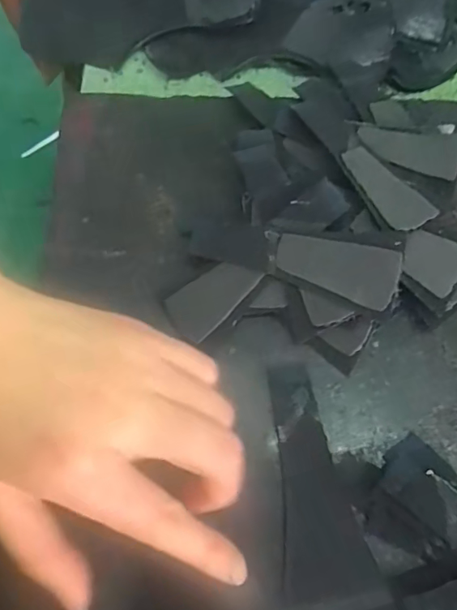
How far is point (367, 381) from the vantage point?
0.23m

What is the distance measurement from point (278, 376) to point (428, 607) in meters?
0.11

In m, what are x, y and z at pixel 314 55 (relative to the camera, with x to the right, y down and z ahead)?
(0.055, -0.157, 0.306)

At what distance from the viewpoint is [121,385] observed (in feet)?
0.57

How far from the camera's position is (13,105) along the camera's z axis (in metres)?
1.19

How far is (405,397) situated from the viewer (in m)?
0.23

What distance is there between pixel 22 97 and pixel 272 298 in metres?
1.18

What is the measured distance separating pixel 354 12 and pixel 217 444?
0.924 ft

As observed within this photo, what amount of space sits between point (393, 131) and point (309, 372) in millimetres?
143

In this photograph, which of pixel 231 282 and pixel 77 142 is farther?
pixel 77 142

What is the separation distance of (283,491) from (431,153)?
0.19 meters

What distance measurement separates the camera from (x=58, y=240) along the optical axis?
0.26m

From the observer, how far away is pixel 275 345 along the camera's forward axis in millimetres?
240

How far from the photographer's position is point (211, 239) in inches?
9.63

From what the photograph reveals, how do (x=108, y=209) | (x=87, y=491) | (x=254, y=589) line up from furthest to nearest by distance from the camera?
(x=108, y=209) > (x=254, y=589) > (x=87, y=491)

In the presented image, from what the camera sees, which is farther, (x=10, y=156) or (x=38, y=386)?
(x=10, y=156)

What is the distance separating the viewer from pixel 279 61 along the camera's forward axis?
1.022 feet

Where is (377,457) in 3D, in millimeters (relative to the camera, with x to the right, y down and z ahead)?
(69, 71, 221)

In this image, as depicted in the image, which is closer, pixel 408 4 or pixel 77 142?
pixel 77 142

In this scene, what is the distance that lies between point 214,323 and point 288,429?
0.06 metres

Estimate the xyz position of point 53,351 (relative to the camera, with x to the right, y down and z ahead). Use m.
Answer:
(-0.065, 0.017, 0.180)

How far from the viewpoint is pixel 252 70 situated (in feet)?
1.05

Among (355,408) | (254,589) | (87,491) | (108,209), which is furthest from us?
(108,209)
